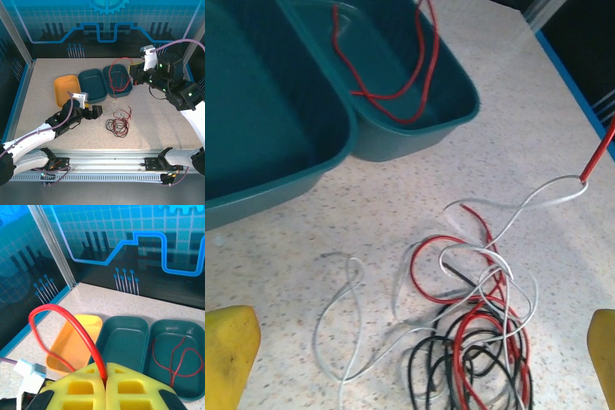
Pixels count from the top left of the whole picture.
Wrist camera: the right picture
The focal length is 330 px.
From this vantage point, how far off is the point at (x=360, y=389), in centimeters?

I'd estimate 22.9 cm.

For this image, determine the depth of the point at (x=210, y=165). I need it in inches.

I'd estimate 9.7 in.

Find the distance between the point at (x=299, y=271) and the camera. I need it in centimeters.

It's roughly 24.7 cm from the lens.

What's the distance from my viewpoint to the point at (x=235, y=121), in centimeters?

27.2 cm.

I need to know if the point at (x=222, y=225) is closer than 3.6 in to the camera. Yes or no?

No

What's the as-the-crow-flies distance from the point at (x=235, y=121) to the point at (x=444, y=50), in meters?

My estimate is 0.230 m.

